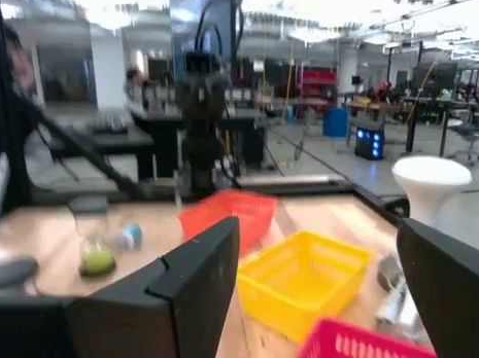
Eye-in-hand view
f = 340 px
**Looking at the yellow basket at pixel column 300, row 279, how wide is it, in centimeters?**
15.1

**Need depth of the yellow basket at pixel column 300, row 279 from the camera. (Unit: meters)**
0.460

